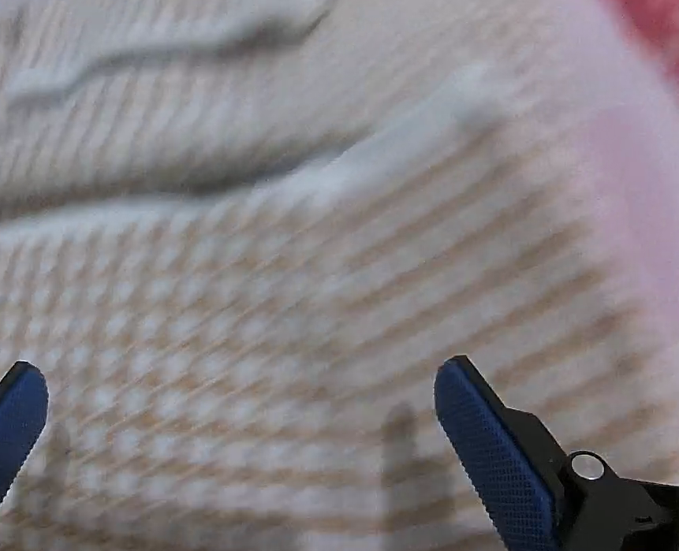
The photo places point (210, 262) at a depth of 6.1 inches.
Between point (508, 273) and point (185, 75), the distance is 6.4 inches.
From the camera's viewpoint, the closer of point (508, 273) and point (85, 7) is point (508, 273).
